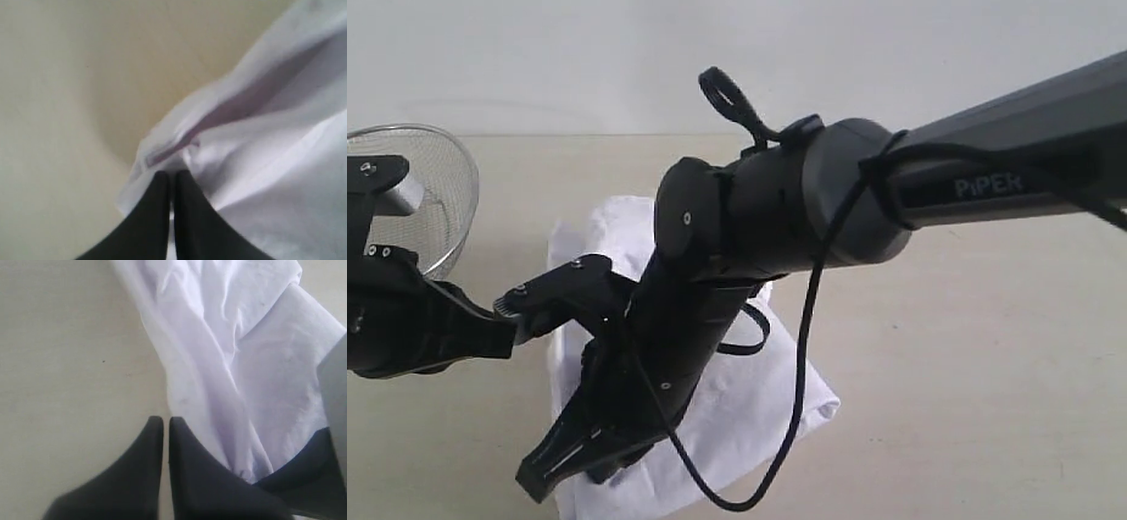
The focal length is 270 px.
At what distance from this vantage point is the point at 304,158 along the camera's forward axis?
139 millimetres

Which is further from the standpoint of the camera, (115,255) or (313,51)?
(313,51)

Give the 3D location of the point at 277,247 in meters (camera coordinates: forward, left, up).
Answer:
(0.142, -0.052, -0.059)

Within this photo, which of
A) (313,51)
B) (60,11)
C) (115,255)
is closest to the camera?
(115,255)

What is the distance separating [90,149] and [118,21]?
0.285ft

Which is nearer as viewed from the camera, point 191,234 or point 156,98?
point 191,234

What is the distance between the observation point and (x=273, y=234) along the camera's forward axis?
143mm

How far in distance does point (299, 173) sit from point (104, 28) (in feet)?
0.48

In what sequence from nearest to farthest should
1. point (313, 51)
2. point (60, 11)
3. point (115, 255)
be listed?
1. point (115, 255)
2. point (313, 51)
3. point (60, 11)

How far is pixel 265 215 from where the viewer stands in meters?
0.14

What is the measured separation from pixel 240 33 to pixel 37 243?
0.20m

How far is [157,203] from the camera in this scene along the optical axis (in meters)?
0.09

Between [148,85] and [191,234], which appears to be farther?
[148,85]

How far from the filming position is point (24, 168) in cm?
20.4

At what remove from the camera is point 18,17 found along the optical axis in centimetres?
19.9

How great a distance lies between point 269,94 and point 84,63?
0.398 feet

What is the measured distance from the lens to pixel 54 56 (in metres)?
0.19

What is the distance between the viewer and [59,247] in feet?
0.66

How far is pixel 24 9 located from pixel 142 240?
199 mm

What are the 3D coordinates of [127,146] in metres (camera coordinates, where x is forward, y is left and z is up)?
(0.178, 0.030, -0.011)

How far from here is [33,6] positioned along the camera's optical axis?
0.639ft

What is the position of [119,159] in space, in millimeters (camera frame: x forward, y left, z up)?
(181, 36, -19)

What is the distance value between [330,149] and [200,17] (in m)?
0.10
